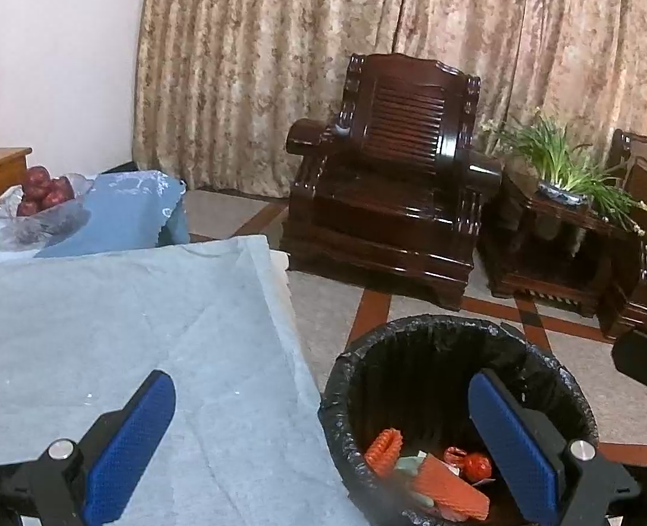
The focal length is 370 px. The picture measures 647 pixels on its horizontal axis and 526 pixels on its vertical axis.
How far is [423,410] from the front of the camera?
519 mm

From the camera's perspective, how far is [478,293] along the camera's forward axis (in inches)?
62.28

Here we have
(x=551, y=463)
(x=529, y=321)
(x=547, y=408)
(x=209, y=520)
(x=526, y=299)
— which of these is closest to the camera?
(x=551, y=463)

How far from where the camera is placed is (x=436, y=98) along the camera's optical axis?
1707mm

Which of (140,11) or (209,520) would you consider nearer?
(209,520)

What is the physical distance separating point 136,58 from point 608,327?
10.900 feet

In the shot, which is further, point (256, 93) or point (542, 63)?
point (256, 93)

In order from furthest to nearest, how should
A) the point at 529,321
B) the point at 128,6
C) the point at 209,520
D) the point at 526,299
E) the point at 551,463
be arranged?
the point at 128,6, the point at 526,299, the point at 529,321, the point at 209,520, the point at 551,463

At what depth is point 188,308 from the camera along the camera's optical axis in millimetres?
495

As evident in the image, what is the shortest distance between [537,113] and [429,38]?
70.2cm

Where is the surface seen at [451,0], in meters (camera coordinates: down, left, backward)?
(-1.458, -0.708, -1.551)

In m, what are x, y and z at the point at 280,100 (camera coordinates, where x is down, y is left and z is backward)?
(-1.001, 0.262, -2.091)

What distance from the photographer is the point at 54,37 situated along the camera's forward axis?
1.317 meters

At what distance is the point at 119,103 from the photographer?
208.0 centimetres

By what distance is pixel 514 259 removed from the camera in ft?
4.884

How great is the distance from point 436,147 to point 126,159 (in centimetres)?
211.7

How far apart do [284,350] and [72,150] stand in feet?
7.125

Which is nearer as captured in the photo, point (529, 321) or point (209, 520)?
point (209, 520)

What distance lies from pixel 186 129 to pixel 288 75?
2.590 feet

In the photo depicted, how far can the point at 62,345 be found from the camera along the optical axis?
391mm

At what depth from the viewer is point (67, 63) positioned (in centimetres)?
150.2

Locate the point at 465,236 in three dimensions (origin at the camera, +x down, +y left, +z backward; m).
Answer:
(-0.105, -0.543, -1.326)

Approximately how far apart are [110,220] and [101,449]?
0.815 m
